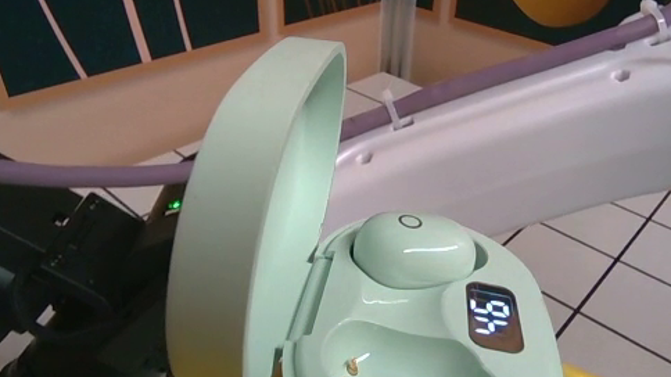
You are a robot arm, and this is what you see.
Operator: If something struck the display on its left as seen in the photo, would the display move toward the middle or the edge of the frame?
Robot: the edge
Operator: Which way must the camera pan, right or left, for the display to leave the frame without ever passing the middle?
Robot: left
